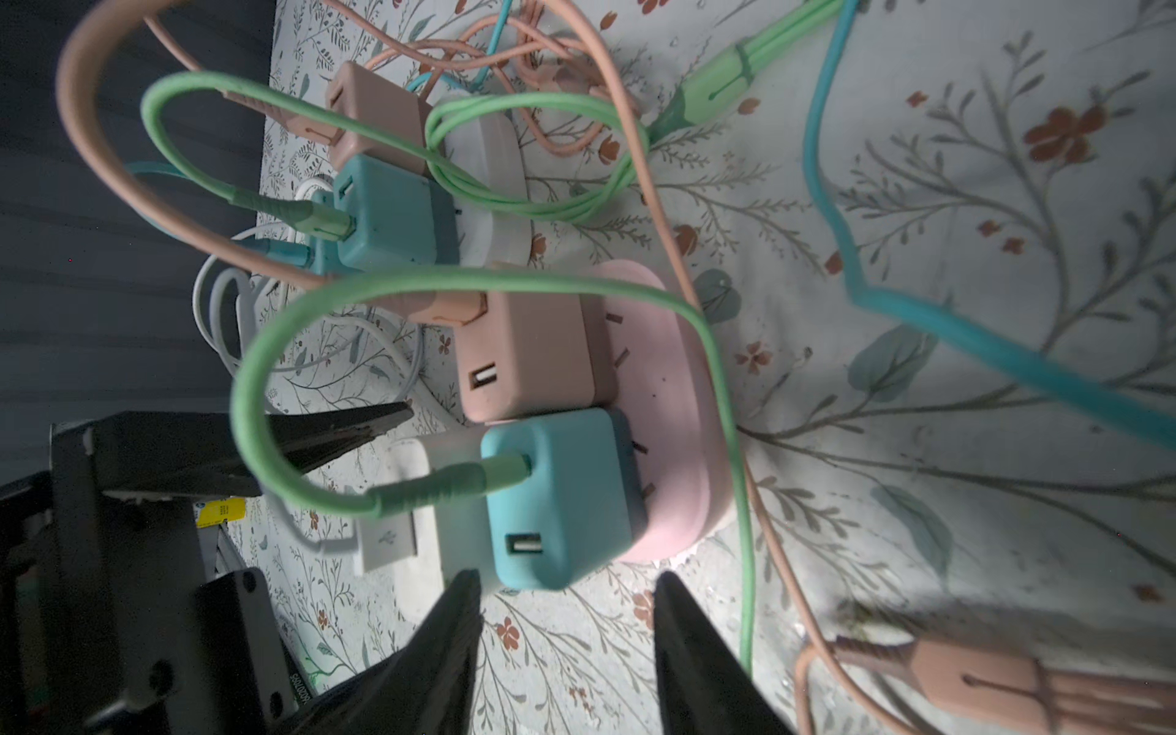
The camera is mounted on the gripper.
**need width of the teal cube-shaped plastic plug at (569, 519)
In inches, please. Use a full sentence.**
The real-world width of the teal cube-shaped plastic plug at (569, 519) is close to 1.8 inches.

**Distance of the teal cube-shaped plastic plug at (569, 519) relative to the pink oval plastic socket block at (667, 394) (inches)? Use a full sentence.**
The direct distance between the pink oval plastic socket block at (667, 394) and the teal cube-shaped plastic plug at (569, 519) works out to 1.9 inches.

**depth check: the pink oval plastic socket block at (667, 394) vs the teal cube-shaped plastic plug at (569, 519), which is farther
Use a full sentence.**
Looking at the pink oval plastic socket block at (667, 394) and the teal cube-shaped plastic plug at (569, 519), the one further back is the pink oval plastic socket block.

